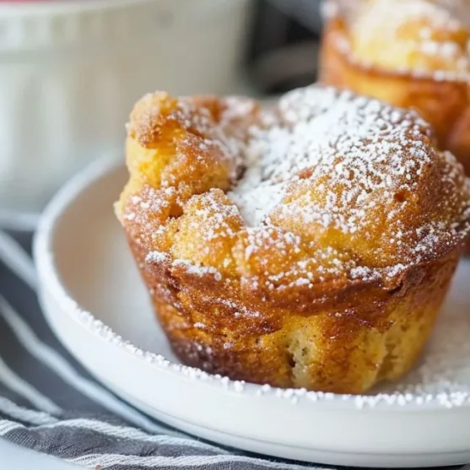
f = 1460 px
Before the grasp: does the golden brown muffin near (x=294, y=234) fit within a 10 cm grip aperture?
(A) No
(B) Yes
B
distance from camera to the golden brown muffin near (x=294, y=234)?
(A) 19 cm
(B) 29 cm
B
